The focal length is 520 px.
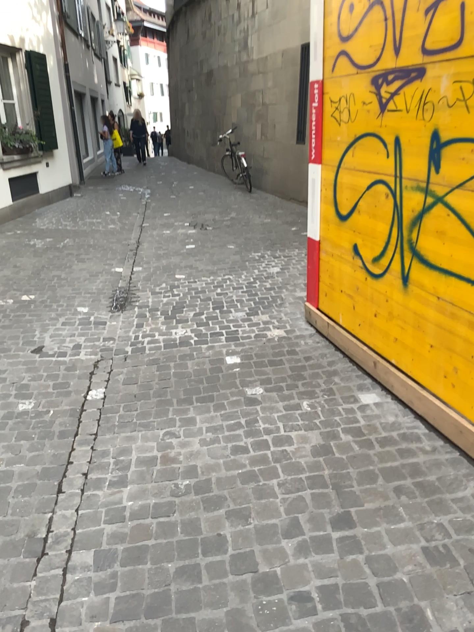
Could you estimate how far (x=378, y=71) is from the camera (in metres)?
2.62

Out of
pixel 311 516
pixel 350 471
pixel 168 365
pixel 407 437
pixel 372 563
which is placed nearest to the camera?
pixel 372 563

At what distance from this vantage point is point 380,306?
2.94m

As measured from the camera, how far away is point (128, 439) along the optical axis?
2.63 metres

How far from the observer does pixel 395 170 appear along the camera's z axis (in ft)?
8.49

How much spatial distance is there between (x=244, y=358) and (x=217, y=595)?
5.85 feet

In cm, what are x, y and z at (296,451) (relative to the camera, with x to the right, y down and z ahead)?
(28, 67, 244)

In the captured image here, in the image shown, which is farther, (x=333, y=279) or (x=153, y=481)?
(x=333, y=279)

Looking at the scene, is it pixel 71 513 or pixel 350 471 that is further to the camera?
pixel 350 471

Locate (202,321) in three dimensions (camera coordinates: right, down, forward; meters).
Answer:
(-0.26, 0.09, 4.03)

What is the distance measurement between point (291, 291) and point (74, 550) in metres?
3.02

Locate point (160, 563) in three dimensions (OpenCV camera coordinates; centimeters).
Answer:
(-27, 92, 189)

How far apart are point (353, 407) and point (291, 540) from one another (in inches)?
38.5

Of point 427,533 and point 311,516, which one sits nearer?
point 427,533

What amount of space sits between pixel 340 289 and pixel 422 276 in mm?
926

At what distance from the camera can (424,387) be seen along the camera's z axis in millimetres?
2635

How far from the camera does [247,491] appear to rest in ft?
7.29

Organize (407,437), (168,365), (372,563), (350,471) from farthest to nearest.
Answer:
(168,365) > (407,437) > (350,471) > (372,563)

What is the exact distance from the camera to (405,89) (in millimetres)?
2430

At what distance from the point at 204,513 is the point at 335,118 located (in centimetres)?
232

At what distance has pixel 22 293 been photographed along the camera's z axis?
4.66 meters

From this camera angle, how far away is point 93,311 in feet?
14.2

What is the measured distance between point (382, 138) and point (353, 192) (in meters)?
0.45
